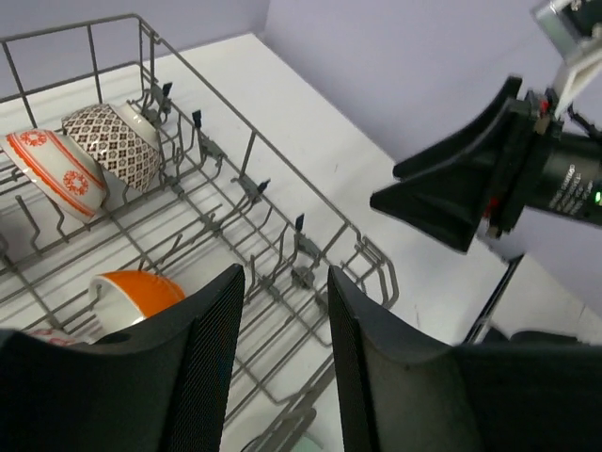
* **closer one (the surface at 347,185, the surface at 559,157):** the surface at 559,157
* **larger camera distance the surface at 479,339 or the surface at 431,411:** the surface at 479,339
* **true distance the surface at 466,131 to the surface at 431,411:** 30 centimeters
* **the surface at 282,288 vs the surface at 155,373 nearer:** the surface at 155,373
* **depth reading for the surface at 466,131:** 30 centimeters
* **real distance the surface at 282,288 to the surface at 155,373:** 44 centimeters
